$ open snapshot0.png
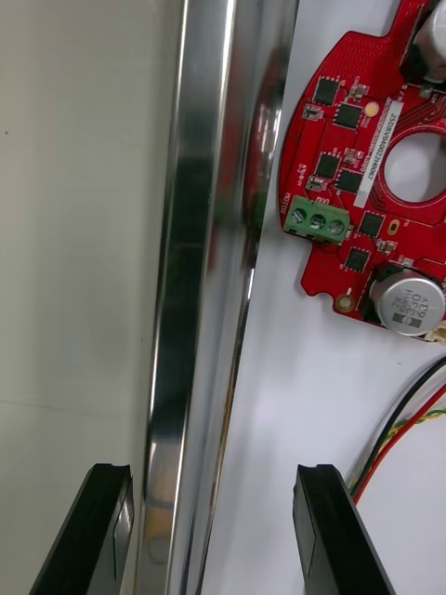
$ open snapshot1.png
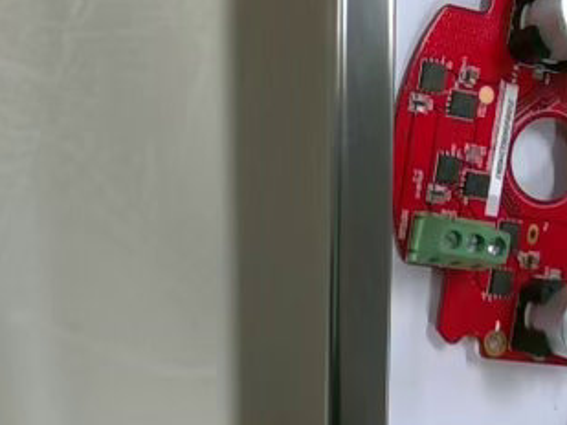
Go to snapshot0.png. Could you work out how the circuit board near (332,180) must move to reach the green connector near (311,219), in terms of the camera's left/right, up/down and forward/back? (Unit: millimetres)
8 mm left / 13 mm down / 9 mm back

